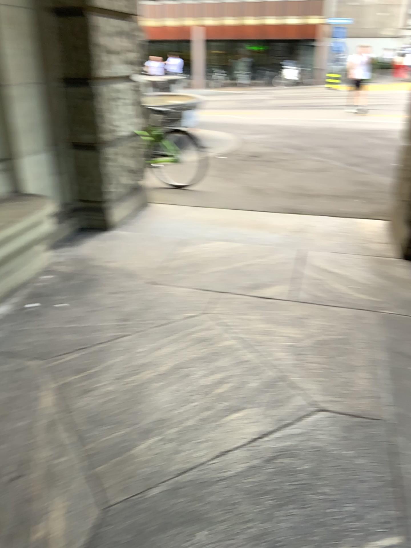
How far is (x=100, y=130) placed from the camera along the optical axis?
12.9ft

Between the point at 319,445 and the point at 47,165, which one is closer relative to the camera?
the point at 319,445

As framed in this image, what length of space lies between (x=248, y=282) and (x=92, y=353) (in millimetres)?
1241

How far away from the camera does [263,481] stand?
1703 mm

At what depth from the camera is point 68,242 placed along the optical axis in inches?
153

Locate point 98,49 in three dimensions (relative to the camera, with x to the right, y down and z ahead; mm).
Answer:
(-851, -1754, 3676)

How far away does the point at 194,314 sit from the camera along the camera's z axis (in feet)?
9.22

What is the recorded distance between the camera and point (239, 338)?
8.44ft

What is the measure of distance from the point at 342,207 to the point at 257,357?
9.42ft

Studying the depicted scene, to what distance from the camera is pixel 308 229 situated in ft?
13.9

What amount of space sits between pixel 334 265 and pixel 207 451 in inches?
80.6

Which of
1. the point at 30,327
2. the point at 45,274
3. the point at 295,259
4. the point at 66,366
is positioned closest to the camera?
the point at 66,366

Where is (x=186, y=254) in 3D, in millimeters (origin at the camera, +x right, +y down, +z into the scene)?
(-147, -106, 3664)

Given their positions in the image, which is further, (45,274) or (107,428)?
(45,274)

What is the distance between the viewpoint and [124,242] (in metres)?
3.92

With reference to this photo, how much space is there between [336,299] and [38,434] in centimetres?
194

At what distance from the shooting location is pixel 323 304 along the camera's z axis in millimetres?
2922

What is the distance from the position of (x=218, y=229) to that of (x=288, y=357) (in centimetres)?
206

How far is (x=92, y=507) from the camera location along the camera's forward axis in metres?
1.60

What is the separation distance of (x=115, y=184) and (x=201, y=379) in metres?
2.47

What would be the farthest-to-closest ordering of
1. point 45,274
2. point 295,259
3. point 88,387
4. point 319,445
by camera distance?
point 295,259 → point 45,274 → point 88,387 → point 319,445

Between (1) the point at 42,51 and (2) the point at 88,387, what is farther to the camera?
(1) the point at 42,51

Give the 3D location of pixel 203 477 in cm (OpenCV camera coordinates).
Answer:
(0, 78, 172)
